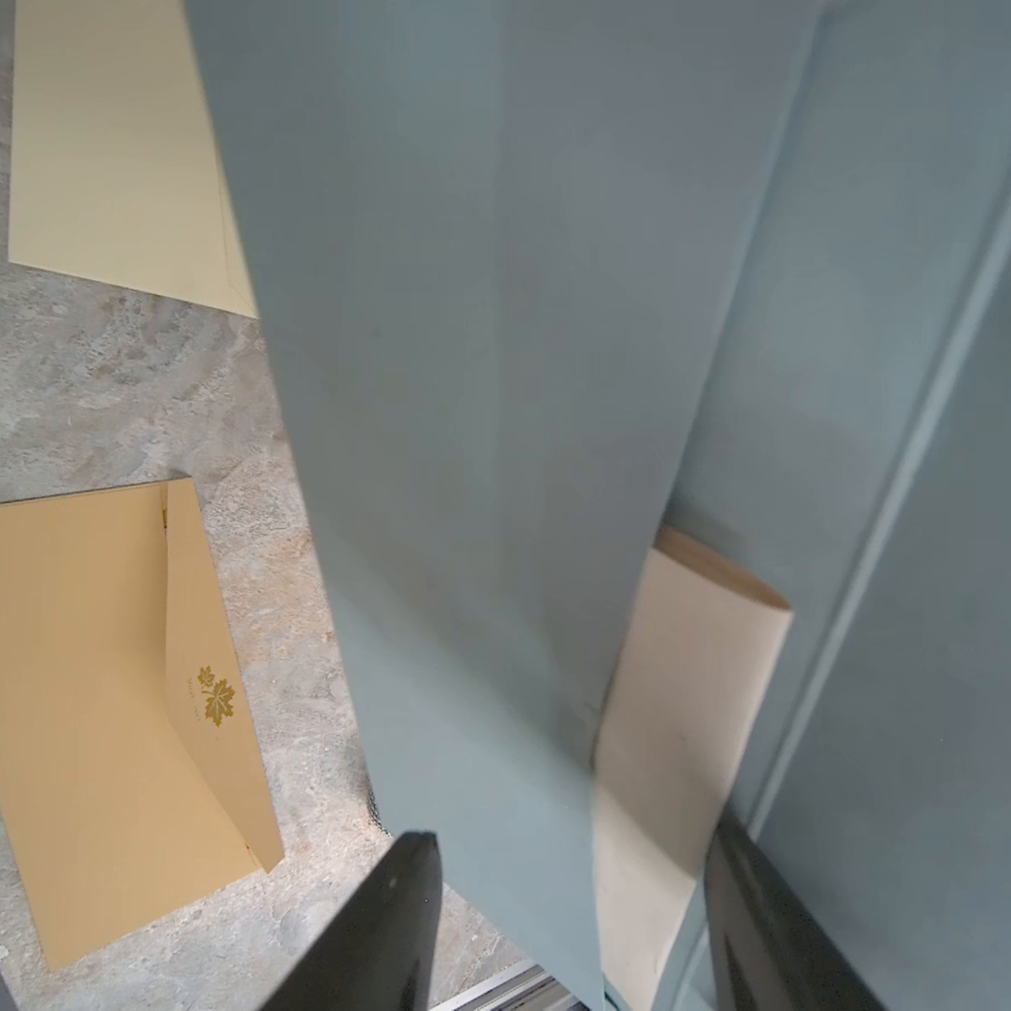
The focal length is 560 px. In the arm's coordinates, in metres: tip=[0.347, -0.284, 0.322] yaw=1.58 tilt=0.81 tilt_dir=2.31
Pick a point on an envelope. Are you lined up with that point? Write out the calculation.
Envelope: at (73, 584)
Spot straight below the gripper: (257, 638)
Error right in the image ≈ -0.083 m
Error up in the image ≈ 0.034 m
Image right, in the arm's axes = (cos(yaw), sin(yaw)) = (cos(1.58), sin(1.58)) = (-0.009, 1.000)
Image up, in the arm's axes = (-sin(yaw), cos(yaw)) = (-1.000, -0.009)
Move = error right × image right + error up × image up = -0.083 × (-0.009, 1.000) + 0.034 × (-1.000, -0.009) = (-0.033, -0.083) m
Target = tip + move = (0.347, -0.284) + (-0.033, -0.083) = (0.314, -0.367) m
Distance to move = √((-0.033)² + (-0.083)²) = 0.089 m
Lined up (within 0.02 m)? 0.089 ≥ 0.02, so no
